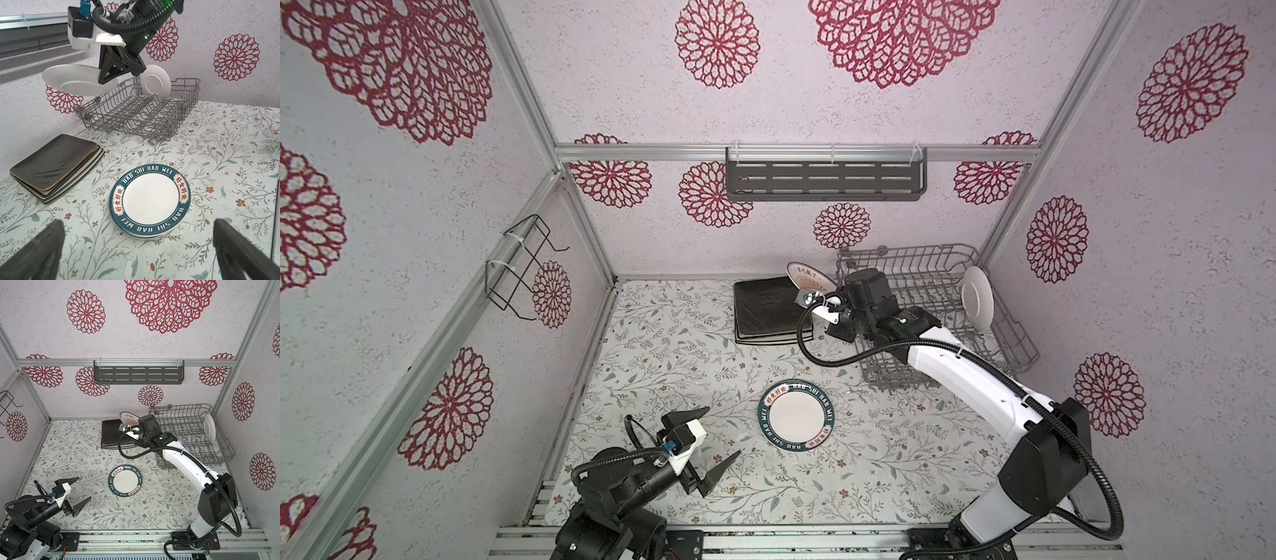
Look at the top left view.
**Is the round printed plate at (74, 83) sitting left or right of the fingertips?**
left

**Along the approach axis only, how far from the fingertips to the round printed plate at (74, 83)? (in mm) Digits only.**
306

